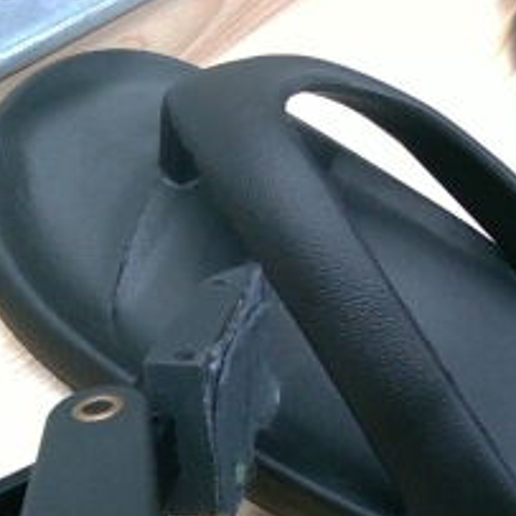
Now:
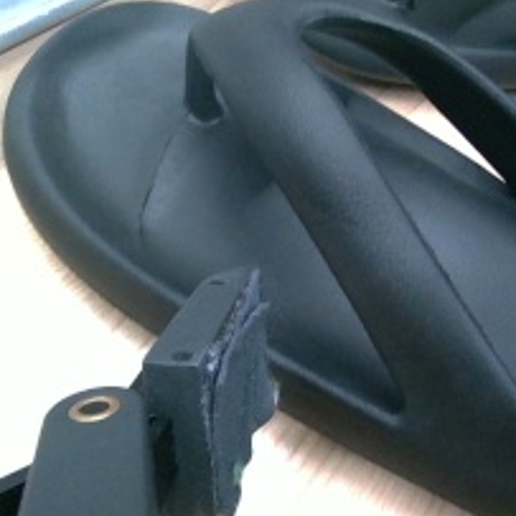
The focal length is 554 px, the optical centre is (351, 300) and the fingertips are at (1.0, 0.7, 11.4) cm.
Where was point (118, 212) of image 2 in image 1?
[87, 292]
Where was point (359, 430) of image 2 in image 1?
out of view
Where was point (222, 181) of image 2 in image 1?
[200, 251]
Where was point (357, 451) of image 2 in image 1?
out of view
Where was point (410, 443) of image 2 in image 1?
out of view
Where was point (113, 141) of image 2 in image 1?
[80, 209]
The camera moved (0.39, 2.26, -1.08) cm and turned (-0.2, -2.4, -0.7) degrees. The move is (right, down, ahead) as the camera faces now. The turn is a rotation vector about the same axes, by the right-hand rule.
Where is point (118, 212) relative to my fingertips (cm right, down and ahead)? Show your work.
In image 1: (87, 292)
Lens distortion: small
Without the rotation = (87, 292) rotated by (0.2, 2.4, 0.7) degrees = (115, 287)
Shift in y = 287 − 212 = 75 px
Pixels from centre = 287 − 300 = -13 px
Depth = (focal length × move down − pixels from centre × move ahead) / shift = (554 × 2.26 − (-13) × (-1.08)) / 75 = (1252.04 − 14.04) / 75 = 1238 / 75 = 16.5 cm
Right of the camera = (x − centre x) × depth / focal length = (118 − 351) × 16.5 / 554 = -6.9 cm
Down from the camera = (y − centre y) × depth / focal length = (212 − 300) × 16.5 / 554 = -2.6 cm
Offset = (right, down, depth) − fingertips = (-6.9, -2.6, 16.5) − (1.0, 0.7, 11.4) = (-7.9, -3.3, 5.1) cm
If I closed now, would that point be between the fingertips? no
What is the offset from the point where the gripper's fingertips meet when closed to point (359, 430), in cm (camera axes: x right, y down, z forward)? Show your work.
In image 1: out of view, so can't triangulate
Estimated depth ≈ 14.3 cm
Right of the camera = (x − centre x) × depth / focal length = (359 − 351) × 14.3 / 554 = 0.2 cm
Down from the camera = (y − centre y) × depth / focal length = (430 − 300) × 14.3 / 554 = 3.4 cm
Offset = (right, down, depth) − fingertips = (0.2, 3.4, 14.3) − (1.0, 0.7, 11.4) = (-0.8, 2.7, 2.9) cm
If I closed now, would that point be between the fingertips? no
